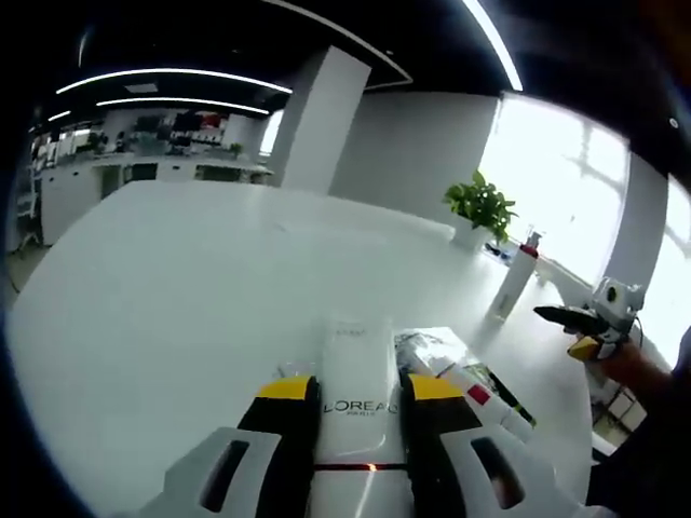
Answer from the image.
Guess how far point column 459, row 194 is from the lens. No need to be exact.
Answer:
99 cm.
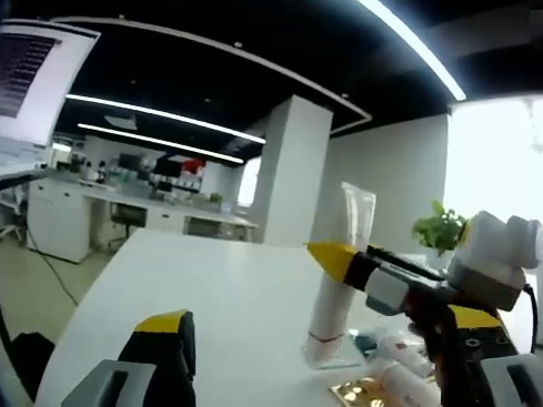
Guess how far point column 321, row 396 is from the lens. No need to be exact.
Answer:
18 cm.
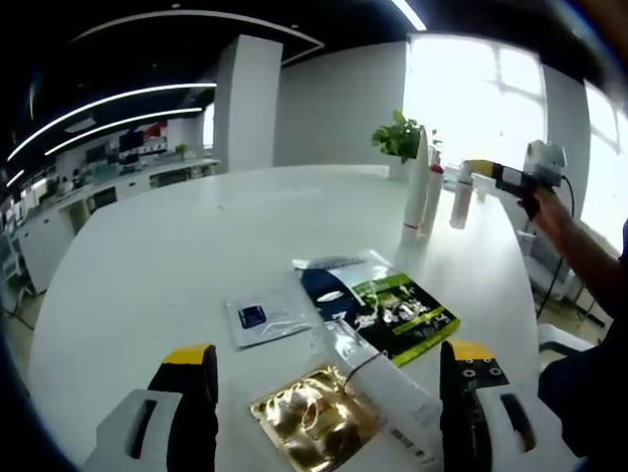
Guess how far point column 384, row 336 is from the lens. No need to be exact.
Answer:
15 cm.
